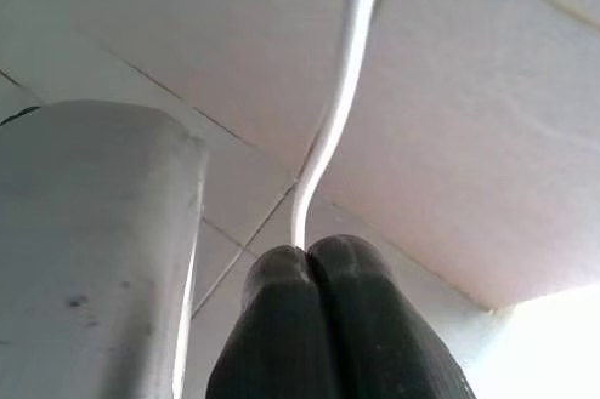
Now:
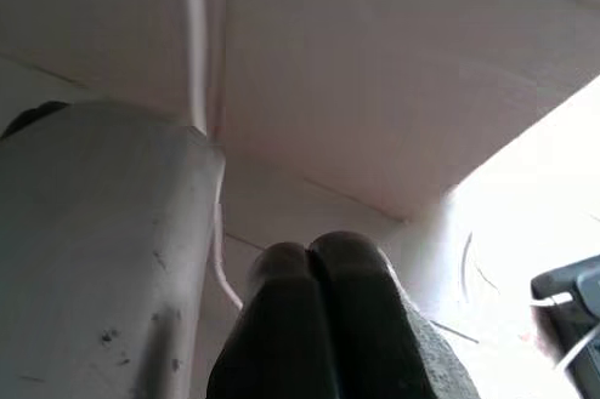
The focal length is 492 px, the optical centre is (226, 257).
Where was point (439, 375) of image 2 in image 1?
on the gripper
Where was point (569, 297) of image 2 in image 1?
out of view
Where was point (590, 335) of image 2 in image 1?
out of view
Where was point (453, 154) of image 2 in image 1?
[568, 263]
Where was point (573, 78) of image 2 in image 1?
out of view
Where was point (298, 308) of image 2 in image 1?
on the gripper
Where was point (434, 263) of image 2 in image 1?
[510, 365]
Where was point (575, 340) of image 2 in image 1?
out of view
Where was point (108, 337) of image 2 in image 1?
on the gripper
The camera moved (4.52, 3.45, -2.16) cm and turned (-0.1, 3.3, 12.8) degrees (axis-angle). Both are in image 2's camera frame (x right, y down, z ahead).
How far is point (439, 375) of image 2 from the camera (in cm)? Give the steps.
Same point in image 1: it moves with the camera, so can't triangulate
Estimated depth ≈ 5.9 cm
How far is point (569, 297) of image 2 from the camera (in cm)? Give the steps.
Same point in image 1: out of view, so can't triangulate
Estimated depth ≈ 46.6 cm
